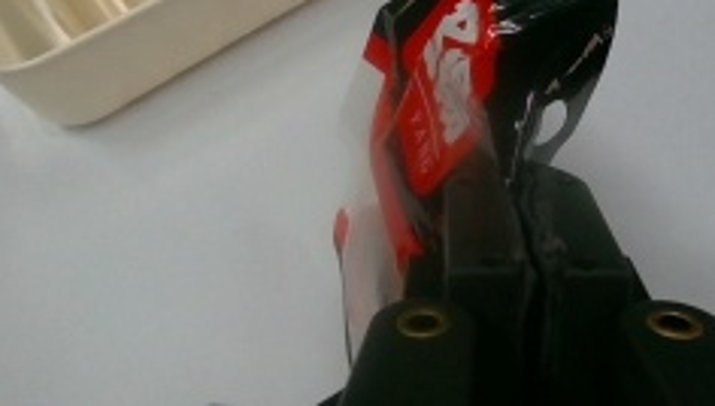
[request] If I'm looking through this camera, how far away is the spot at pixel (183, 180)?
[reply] 28.7 centimetres.
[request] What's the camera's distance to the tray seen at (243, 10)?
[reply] 30.0 centimetres.
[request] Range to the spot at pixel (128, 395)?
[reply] 24.4 centimetres.
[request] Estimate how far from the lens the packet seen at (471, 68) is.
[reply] 10.6 centimetres.
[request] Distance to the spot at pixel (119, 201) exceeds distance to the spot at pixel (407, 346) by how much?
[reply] 21.8 centimetres.
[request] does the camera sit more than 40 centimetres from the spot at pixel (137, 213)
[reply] No.
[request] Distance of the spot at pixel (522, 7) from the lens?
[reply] 9.9 centimetres.
